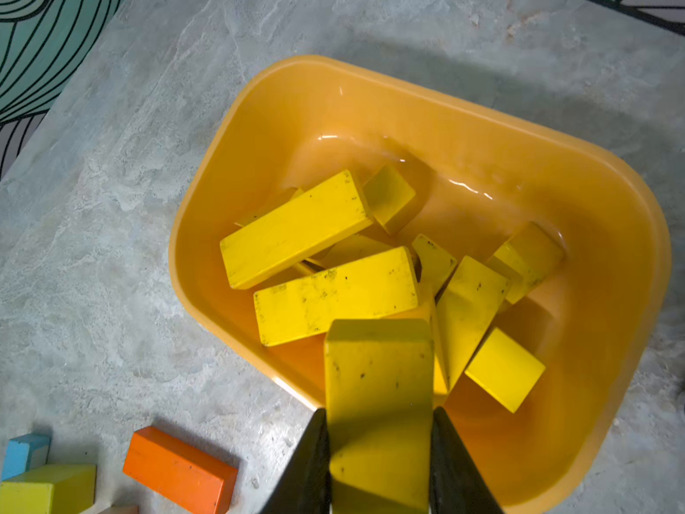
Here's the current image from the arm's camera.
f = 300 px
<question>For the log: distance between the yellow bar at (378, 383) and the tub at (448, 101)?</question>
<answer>136 millimetres</answer>
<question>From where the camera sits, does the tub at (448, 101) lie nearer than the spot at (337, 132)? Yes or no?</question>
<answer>Yes</answer>
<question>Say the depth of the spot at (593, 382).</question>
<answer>124 millimetres</answer>
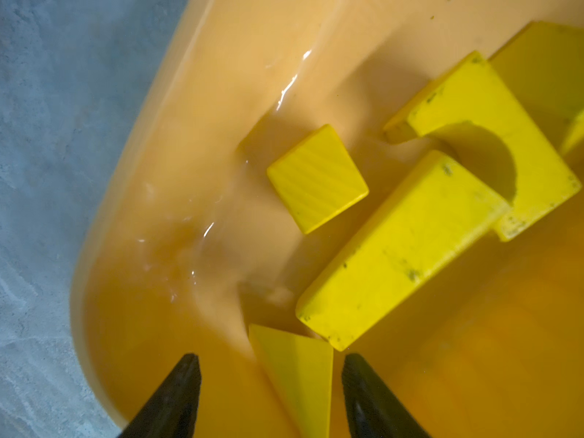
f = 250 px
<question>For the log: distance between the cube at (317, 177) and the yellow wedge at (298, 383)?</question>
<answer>88 millimetres</answer>
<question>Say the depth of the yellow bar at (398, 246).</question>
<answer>106 millimetres</answer>
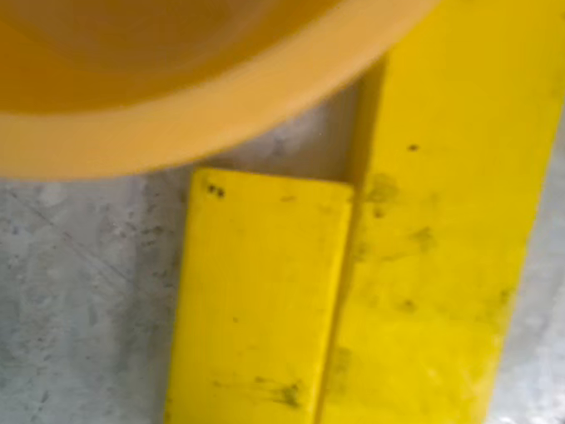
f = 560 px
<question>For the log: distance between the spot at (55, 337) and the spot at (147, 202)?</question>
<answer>35 millimetres</answer>
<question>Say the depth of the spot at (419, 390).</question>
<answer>110 millimetres</answer>
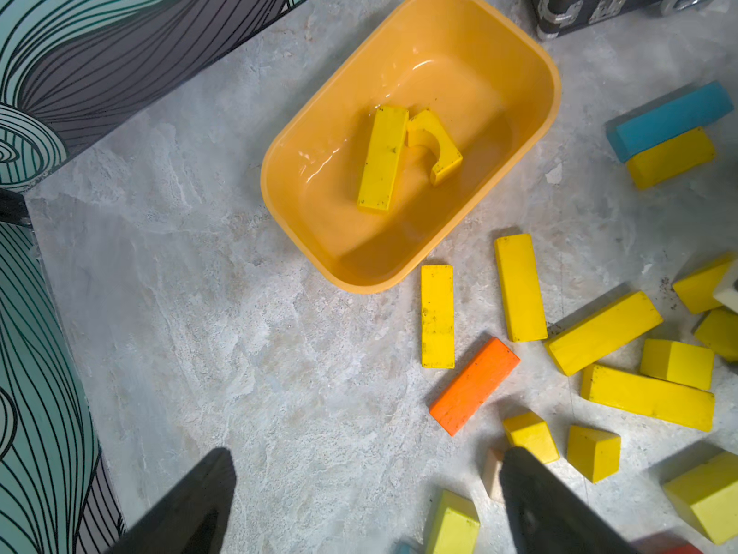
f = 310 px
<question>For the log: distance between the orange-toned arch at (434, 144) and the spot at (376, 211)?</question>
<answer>87 millimetres</answer>
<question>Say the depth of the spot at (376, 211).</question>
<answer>281 millimetres</answer>
